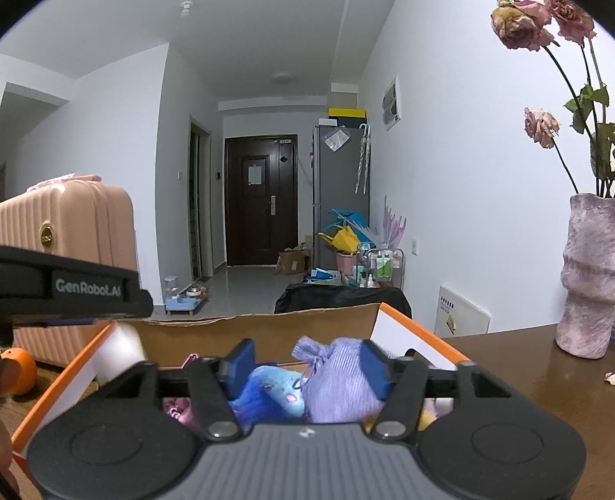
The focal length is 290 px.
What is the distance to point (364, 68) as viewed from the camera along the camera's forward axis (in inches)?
97.72

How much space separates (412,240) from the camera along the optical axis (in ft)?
5.424

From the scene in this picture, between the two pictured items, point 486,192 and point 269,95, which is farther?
point 269,95

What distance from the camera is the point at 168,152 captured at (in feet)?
7.771

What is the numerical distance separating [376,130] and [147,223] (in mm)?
2229

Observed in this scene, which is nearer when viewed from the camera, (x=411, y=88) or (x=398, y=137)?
(x=411, y=88)

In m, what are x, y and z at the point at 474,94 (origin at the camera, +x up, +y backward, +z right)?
(0.719, -0.812, 0.650)

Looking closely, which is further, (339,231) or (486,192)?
(339,231)

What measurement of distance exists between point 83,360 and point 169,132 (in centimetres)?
285.5

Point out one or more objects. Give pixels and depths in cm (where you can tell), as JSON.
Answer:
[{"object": "pink vase", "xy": [587, 276]}, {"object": "lavender knitted pouch", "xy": [334, 384], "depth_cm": 17.2}, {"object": "blue plush toy", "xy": [269, 392]}, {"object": "brown table", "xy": [539, 369], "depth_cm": 27.1}]

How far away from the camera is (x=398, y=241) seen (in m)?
1.927

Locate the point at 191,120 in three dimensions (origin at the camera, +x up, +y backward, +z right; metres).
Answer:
(1.837, -2.798, -1.383)

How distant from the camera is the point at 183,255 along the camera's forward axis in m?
2.970

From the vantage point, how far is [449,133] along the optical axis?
1.083 meters

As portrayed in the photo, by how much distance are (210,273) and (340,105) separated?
2790mm

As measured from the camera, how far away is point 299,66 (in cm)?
276.2

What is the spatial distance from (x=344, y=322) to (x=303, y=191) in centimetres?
427.8

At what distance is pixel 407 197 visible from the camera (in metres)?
1.715
